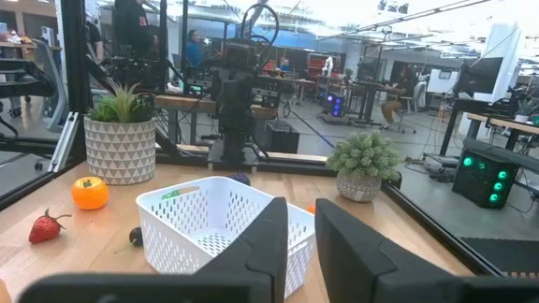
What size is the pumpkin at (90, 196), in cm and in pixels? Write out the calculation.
Physical size ~ 5.2 cm
Opposite edges: (90, 177), (90, 209)
Size in the image = 209 - 177 = 32 px
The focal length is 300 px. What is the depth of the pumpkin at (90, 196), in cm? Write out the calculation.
Depth = focal length * physical size / size in the image = 300 * 5.2 / 32 = 48.8 cm
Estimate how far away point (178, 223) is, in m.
0.426
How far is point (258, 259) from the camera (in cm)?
6.4
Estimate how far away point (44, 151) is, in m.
0.727
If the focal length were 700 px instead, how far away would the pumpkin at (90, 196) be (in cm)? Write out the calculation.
Depth = focal length * physical size / size in the image = 700 * 5.2 / 32 = 113.8 cm
